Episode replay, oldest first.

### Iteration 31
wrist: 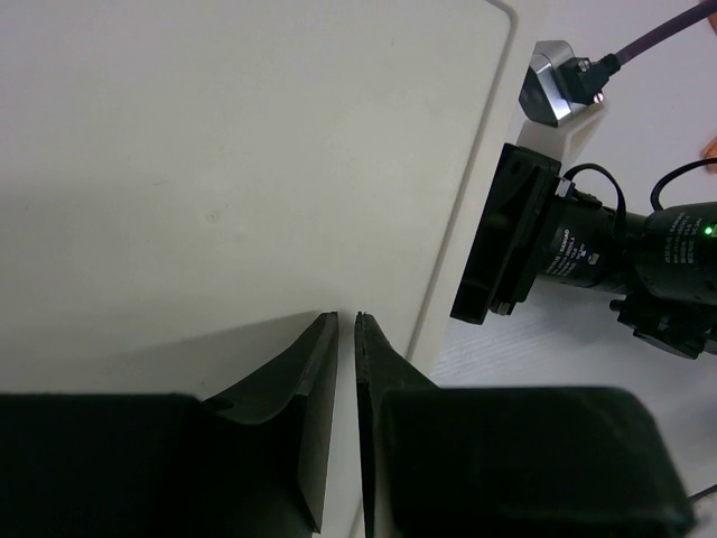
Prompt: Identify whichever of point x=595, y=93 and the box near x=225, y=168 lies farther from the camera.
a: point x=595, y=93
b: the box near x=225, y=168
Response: a

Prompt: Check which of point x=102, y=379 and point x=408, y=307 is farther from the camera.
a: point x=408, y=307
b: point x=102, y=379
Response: a

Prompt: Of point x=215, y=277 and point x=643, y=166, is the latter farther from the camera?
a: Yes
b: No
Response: a


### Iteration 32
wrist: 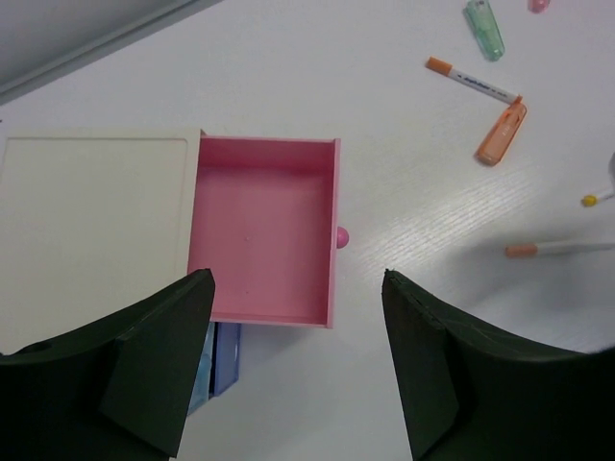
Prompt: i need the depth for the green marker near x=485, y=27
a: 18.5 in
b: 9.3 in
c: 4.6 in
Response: a


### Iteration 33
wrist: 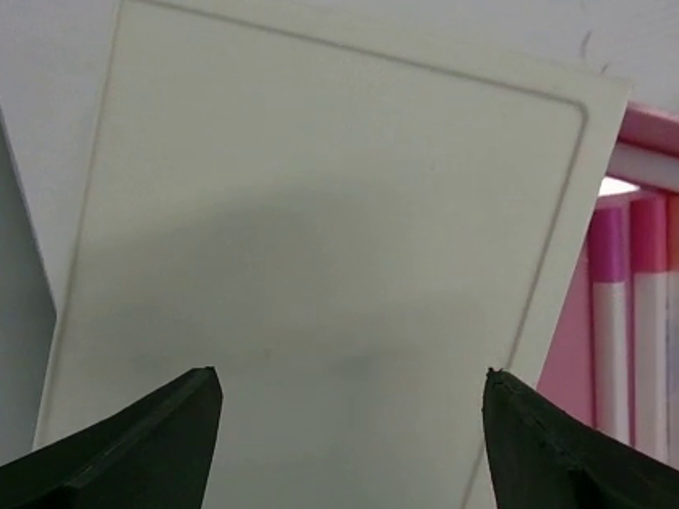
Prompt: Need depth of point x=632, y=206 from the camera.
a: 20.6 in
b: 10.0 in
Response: b

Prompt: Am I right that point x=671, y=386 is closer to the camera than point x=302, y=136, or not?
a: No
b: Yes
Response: a

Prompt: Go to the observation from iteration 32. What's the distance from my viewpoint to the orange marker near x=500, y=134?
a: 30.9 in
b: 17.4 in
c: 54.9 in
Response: b

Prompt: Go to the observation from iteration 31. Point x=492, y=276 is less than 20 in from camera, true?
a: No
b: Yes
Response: b


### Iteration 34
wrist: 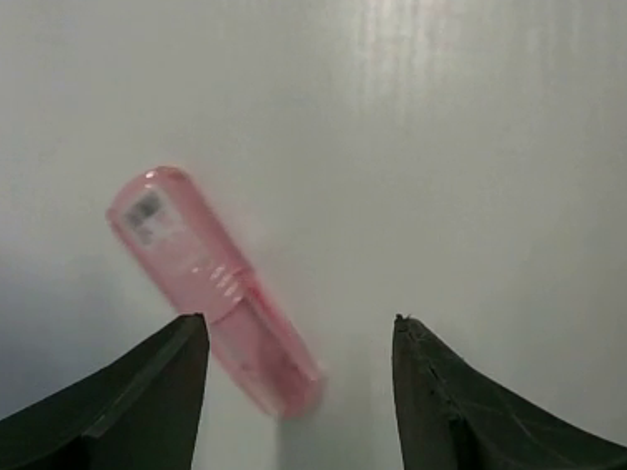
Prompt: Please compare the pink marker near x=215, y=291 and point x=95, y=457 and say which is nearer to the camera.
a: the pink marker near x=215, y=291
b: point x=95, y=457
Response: b

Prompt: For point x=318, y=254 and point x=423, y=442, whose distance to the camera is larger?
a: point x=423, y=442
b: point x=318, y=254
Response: b

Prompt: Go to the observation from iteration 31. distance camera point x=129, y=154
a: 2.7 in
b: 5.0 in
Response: b

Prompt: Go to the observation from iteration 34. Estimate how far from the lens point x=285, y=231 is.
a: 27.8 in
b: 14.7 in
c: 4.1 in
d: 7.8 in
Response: d

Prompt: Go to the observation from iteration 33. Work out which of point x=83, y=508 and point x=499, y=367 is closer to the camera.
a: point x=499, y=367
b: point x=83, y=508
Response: b

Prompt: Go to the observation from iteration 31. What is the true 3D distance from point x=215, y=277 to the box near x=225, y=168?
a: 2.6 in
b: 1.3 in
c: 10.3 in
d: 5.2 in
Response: b

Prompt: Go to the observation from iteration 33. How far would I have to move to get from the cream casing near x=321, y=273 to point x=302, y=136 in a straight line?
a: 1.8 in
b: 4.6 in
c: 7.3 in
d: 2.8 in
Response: a

